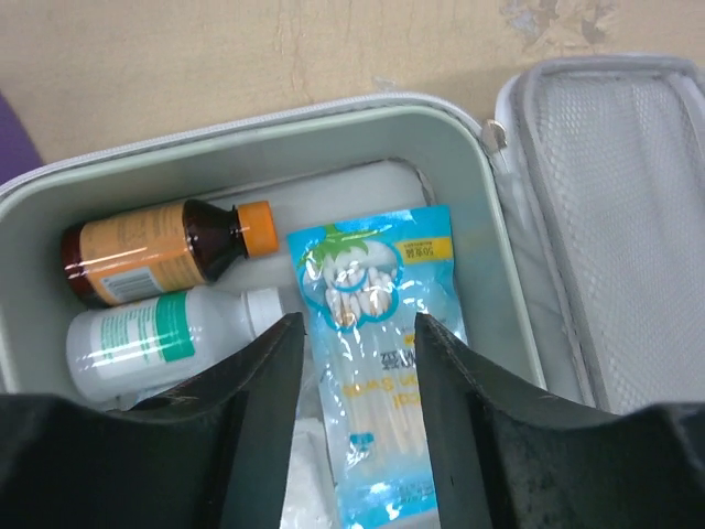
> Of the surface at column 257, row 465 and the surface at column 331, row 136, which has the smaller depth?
the surface at column 257, row 465
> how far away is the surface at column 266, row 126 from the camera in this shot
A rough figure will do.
19 cm
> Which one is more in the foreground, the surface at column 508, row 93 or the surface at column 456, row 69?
the surface at column 508, row 93
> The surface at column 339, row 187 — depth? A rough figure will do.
26 cm
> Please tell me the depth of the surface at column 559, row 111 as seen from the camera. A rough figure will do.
20 cm
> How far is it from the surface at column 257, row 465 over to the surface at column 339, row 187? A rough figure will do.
20 cm
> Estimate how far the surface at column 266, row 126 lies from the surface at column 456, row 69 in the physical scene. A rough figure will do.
16 cm
